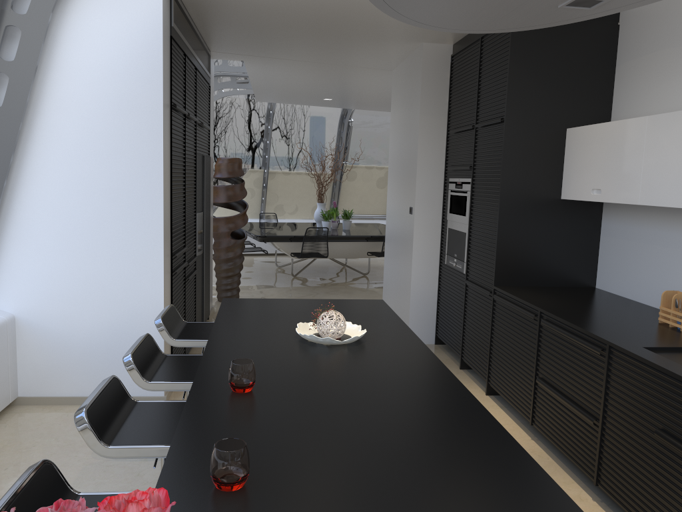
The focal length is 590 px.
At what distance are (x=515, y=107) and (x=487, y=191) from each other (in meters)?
0.66

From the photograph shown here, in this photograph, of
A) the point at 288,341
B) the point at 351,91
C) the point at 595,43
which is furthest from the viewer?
the point at 351,91

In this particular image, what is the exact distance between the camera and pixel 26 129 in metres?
3.83

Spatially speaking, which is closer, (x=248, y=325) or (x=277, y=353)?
(x=277, y=353)

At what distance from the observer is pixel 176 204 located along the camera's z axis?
174 inches

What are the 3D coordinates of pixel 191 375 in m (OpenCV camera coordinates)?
(-0.65, 0.52, 2.57)

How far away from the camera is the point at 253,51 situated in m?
6.15

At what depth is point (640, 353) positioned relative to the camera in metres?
2.75

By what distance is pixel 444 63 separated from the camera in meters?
5.57

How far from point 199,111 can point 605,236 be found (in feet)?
12.2

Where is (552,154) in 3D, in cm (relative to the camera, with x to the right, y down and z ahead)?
(156, -75, 435)

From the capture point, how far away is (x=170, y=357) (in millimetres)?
2817

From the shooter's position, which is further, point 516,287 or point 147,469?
point 516,287

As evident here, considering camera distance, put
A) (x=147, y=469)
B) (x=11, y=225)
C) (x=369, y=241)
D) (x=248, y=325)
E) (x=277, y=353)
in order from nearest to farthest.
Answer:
(x=277, y=353), (x=248, y=325), (x=147, y=469), (x=11, y=225), (x=369, y=241)

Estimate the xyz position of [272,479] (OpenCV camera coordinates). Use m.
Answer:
(-0.17, 0.56, 1.49)

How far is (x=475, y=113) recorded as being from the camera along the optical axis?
192 inches

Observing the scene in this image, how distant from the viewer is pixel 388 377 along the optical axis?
7.52ft

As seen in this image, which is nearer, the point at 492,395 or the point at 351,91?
the point at 492,395

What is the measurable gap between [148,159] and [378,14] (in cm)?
213

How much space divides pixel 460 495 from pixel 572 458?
2.17 metres

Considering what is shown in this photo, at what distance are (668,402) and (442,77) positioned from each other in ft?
12.7

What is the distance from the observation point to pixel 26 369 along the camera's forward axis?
4.03m

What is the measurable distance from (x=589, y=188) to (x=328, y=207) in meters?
9.06
